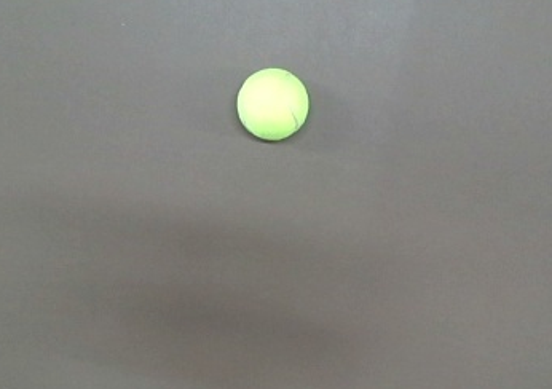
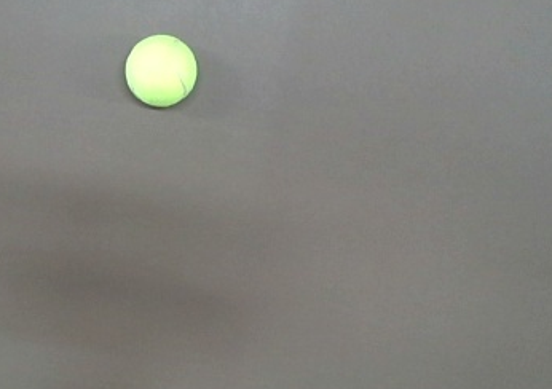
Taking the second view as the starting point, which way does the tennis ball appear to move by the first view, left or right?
right
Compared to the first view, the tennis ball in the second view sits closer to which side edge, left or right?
left
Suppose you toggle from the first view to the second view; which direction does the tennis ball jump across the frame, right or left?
left
